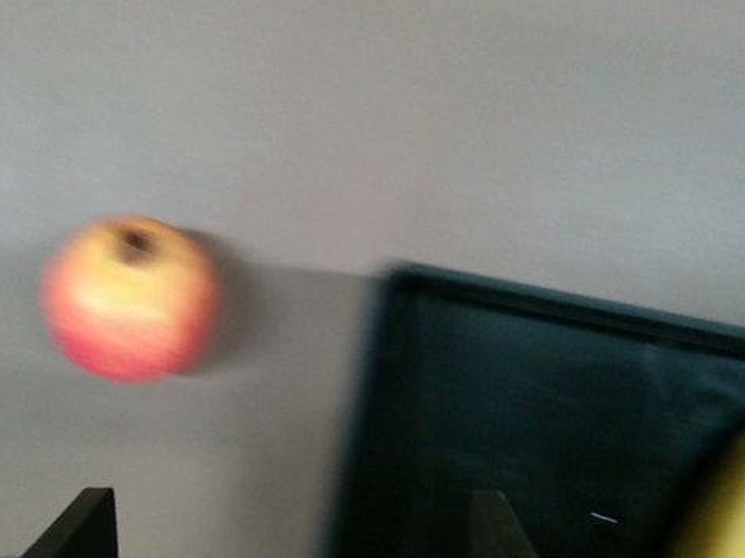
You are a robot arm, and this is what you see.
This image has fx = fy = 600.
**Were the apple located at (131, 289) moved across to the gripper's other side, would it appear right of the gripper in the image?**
yes

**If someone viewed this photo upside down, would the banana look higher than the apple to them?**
yes

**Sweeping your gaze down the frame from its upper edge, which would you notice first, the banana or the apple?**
the apple

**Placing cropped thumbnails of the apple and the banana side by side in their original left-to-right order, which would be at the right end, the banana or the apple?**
the banana

